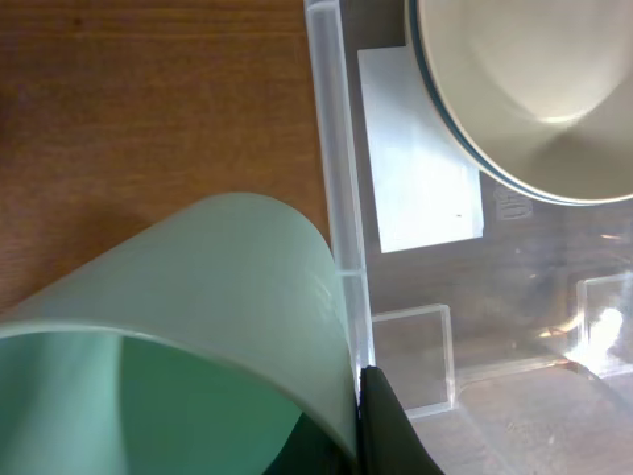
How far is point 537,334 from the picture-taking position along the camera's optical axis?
11.60 inches

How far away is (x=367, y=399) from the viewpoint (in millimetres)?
76

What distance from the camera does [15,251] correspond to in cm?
26.0

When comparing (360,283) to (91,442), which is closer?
(91,442)

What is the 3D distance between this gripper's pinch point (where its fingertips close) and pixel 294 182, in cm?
18.7

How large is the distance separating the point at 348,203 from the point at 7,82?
0.657ft

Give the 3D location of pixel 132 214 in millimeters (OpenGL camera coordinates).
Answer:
(-107, 14, -263)

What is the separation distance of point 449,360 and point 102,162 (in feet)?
0.830

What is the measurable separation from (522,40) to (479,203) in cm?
10.3

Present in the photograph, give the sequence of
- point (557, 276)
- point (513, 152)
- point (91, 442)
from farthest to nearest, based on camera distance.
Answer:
1. point (557, 276)
2. point (513, 152)
3. point (91, 442)

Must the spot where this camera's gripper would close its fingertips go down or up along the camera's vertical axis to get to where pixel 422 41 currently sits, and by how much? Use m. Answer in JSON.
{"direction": "up", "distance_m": 0.126}

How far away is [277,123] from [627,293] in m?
0.280

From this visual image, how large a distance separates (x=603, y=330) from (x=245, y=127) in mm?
292

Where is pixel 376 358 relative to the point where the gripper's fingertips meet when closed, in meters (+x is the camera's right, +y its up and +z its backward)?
(0.032, -0.047, -0.191)

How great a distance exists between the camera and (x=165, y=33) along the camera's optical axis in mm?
252

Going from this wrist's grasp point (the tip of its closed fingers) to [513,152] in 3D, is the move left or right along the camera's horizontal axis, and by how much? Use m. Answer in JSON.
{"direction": "right", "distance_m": 0.109}

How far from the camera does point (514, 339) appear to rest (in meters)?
0.293

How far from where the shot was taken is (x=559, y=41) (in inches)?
9.69

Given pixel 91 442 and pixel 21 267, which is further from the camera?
pixel 21 267

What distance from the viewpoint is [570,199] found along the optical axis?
21.5 centimetres

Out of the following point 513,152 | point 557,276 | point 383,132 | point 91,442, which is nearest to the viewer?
point 91,442

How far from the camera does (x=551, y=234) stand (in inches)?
11.26

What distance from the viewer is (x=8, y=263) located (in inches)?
10.26

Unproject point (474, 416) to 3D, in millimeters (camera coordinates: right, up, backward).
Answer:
(114, -129, -298)

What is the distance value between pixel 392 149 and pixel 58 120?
0.634 ft

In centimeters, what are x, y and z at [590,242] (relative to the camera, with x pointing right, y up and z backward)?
(19.7, -0.3, -28.9)

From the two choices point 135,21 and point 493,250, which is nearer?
point 135,21
